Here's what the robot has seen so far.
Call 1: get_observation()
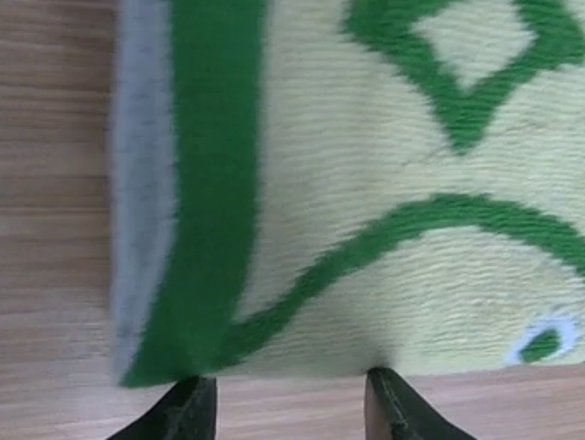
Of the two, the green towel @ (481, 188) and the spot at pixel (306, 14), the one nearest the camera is the spot at pixel (306, 14).
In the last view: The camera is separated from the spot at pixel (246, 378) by 15.3 cm.
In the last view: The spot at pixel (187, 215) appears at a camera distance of 11.7 cm.
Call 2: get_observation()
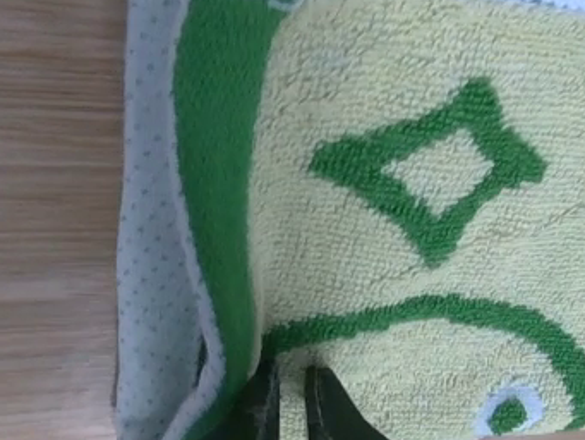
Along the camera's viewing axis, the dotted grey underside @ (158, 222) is 11.7 cm out.
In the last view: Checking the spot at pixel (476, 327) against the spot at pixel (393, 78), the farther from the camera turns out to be the spot at pixel (476, 327).
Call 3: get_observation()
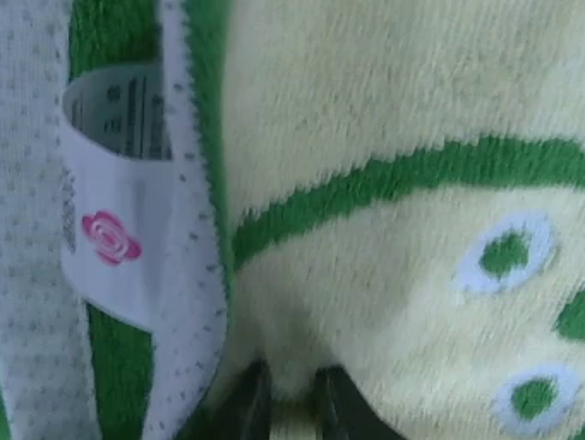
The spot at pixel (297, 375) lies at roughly 14.0 cm from the camera.
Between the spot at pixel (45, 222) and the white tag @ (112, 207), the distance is 1.4 cm.
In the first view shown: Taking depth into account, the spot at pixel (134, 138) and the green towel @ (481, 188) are 6.7 cm apart.
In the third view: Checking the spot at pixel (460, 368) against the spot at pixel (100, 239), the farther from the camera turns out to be the spot at pixel (460, 368).
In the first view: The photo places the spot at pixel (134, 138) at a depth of 10.9 cm.
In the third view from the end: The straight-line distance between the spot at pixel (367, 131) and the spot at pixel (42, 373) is 8.1 cm.
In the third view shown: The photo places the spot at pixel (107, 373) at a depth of 12.7 cm.
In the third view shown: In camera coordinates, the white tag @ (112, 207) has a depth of 11.0 cm.
